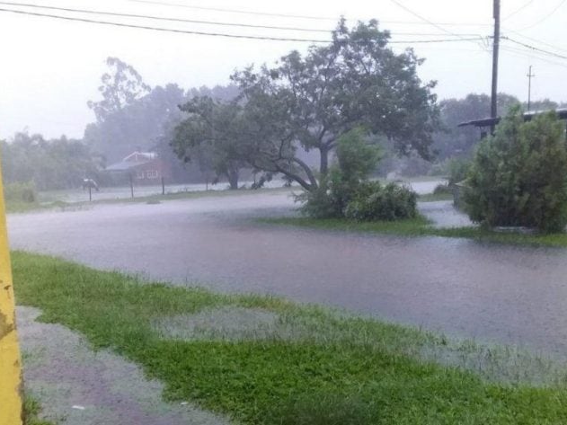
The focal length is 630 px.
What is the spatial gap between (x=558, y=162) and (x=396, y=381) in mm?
10181

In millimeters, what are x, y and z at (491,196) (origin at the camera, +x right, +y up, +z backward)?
(4543, 355, -13904)

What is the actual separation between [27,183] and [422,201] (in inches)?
896

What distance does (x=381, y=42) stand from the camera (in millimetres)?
27471

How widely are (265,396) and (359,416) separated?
780 millimetres

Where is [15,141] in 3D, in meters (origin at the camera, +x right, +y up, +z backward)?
(-18.50, 4.90, -43.27)

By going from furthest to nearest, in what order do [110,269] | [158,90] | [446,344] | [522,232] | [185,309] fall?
[158,90] → [522,232] → [110,269] → [185,309] → [446,344]

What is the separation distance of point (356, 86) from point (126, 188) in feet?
98.5

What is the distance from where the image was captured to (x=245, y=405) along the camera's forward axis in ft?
14.0

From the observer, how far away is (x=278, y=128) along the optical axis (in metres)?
24.9

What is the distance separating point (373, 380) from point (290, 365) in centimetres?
73

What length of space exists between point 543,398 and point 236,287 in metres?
5.52

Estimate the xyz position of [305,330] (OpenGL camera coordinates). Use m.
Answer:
(0.23, -1.19, -6.41)

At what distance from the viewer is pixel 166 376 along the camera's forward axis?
16.4ft

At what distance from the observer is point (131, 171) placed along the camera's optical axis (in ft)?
164

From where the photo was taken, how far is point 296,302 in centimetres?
801

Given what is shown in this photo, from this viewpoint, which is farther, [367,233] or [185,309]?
[367,233]

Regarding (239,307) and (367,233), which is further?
(367,233)

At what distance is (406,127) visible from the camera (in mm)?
27726

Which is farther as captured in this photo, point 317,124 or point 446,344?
point 317,124

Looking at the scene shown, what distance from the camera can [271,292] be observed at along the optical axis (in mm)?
8811

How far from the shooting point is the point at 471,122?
2661 cm

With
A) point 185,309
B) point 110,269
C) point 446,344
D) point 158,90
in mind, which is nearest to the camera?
point 446,344
